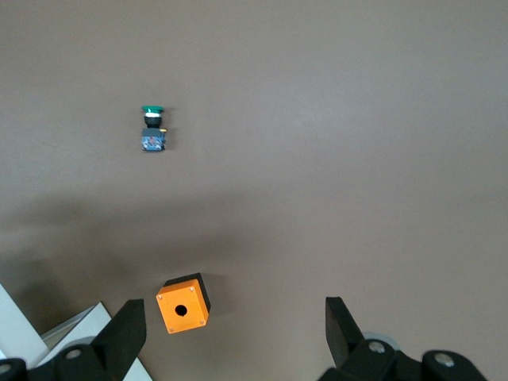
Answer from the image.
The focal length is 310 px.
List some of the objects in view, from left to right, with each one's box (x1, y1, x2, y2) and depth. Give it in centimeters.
1. small blue electronic component: [141, 106, 167, 152]; 54.2 cm
2. orange black box: [156, 273, 210, 334]; 54.7 cm

